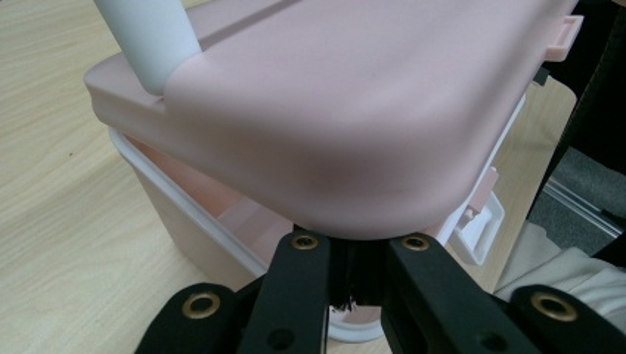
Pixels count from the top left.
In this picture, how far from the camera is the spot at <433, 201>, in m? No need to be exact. 0.08
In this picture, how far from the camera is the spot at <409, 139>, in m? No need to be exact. 0.07
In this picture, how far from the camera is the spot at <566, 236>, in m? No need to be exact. 1.03
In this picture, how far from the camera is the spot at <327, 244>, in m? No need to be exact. 0.07
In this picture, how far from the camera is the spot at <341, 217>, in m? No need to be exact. 0.08
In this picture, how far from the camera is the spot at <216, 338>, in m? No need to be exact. 0.05
